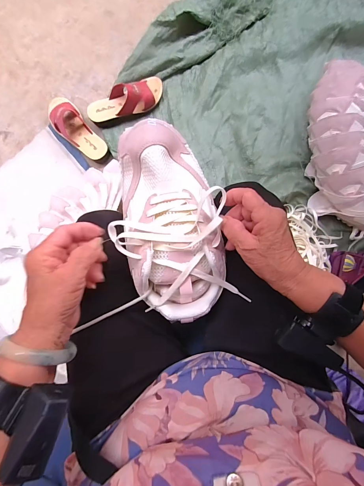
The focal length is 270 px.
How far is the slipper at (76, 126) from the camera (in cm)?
75.7
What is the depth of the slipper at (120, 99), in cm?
75.7
